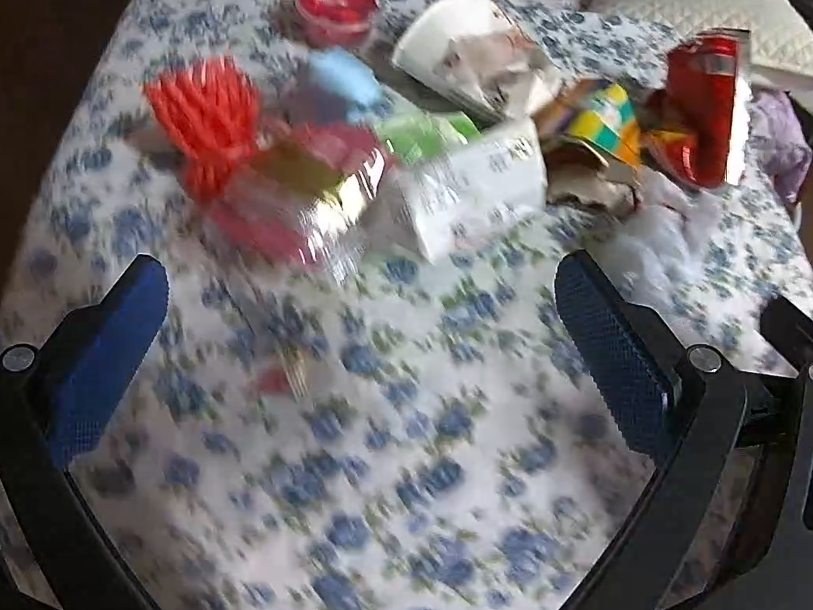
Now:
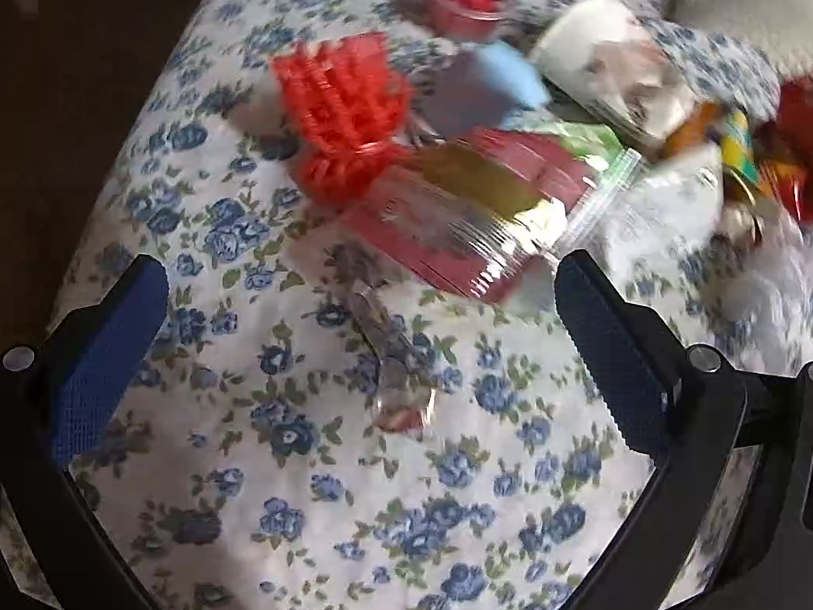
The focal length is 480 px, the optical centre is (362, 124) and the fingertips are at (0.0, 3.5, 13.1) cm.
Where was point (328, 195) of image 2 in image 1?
[203, 196]
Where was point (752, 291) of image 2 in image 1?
[625, 254]
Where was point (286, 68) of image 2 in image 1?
[153, 93]
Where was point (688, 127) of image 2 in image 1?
[558, 105]
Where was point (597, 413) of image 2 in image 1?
[465, 375]
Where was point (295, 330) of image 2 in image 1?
[184, 311]
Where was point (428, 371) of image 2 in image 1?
[297, 340]
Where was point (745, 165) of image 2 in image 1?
[600, 134]
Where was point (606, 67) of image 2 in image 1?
[462, 59]
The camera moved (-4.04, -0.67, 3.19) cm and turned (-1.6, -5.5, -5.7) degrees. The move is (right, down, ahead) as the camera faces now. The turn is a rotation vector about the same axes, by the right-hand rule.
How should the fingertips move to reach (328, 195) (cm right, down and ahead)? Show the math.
In image 1: (203, 196)
Lens distortion: too large to triangulate
Depth by eye ≈ 18.7 cm
Right of the camera = (x − centre x) × depth / focal length = (328 − 362) × 18.7 / 480 = -1.3 cm
Down from the camera = (y − centre y) × depth / focal length = (195 − 124) × 18.7 / 480 = 2.8 cm
Offset = (right, down, depth) − fingertips = (-1.3, 2.8, 18.7) − (0.0, 3.5, 13.1) = (-1.3, -0.7, 5.6) cm
Between the fingers? no
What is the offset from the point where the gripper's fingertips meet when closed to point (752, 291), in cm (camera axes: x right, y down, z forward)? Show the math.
In image 1: (625, 254)
Lens distortion: too large to triangulate
Depth by eye ≈ 15.2 cm
Right of the camera ≈ 17.5 cm
Down from the camera ≈ 7.5 cm
Offset = (right, down, depth) − fingertips = (17.5, 7.5, 15.2) − (0.0, 3.5, 13.1) = (17.5, 4.0, 2.1) cm
Between the fingers? no
